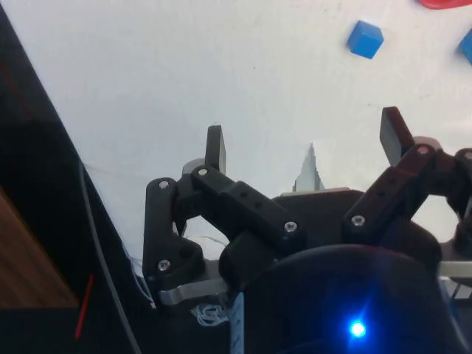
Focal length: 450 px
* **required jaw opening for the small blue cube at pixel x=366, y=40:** 37 millimeters.
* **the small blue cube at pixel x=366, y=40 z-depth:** 531 millimeters.
